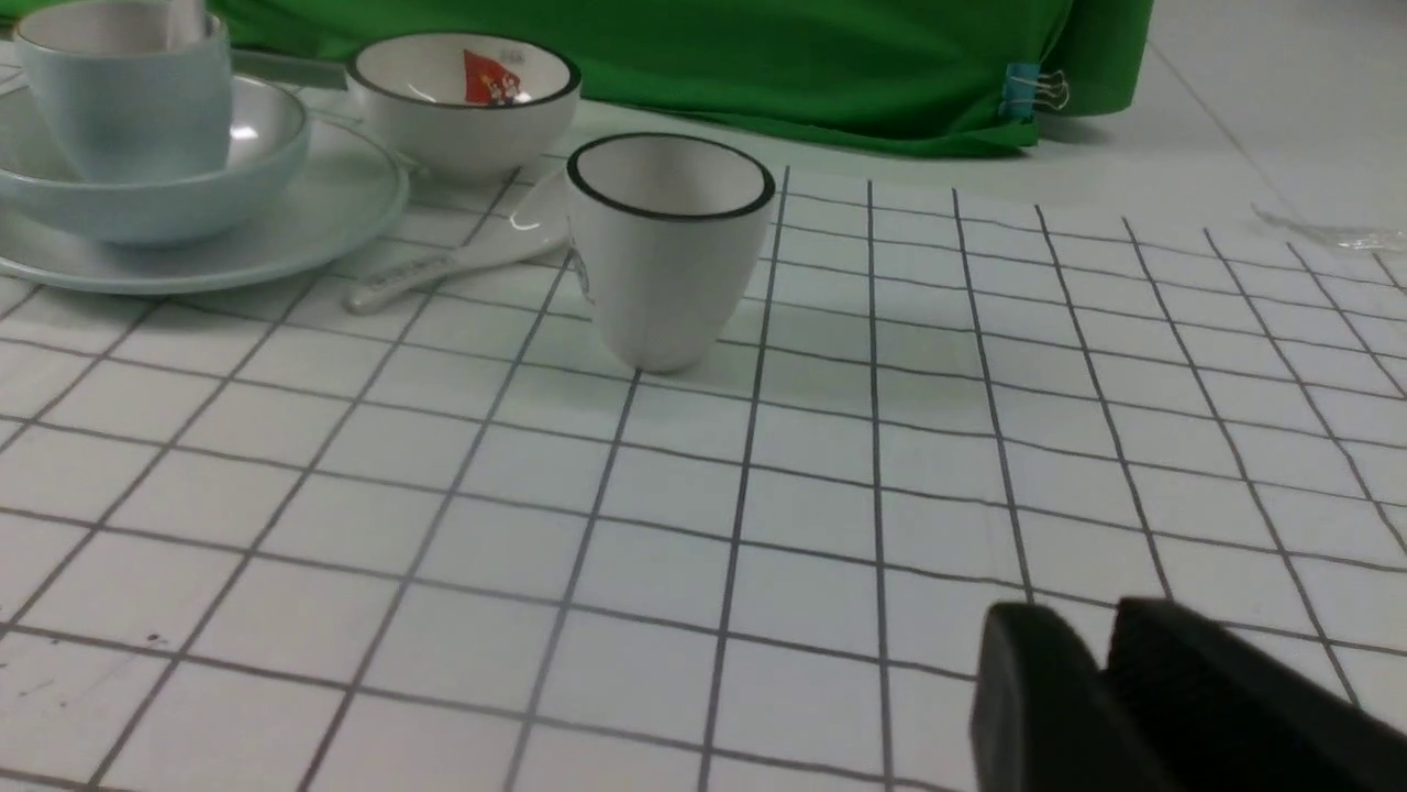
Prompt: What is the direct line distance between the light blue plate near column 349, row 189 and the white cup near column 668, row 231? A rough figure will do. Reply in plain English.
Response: The white cup near column 668, row 231 lies at a distance from the light blue plate near column 349, row 189 of about 20 cm.

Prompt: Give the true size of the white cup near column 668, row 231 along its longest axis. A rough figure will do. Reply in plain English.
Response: The true length of the white cup near column 668, row 231, not its pixel size, is 9 cm.

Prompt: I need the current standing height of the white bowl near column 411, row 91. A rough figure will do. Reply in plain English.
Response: As it sits, the white bowl near column 411, row 91 is 5 cm tall.

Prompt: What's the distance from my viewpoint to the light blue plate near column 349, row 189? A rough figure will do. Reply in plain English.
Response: The distance from the camera to the light blue plate near column 349, row 189 comes out to 46 cm.

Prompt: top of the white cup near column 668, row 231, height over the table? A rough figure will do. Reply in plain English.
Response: Measured up from the table, the highest point of the white cup near column 668, row 231 is at 8 cm.

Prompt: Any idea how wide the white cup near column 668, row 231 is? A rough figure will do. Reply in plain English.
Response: The width of the white cup near column 668, row 231 is 7 cm.

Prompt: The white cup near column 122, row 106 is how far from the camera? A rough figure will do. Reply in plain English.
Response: In camera coordinates, the white cup near column 122, row 106 has a depth of 38 cm.

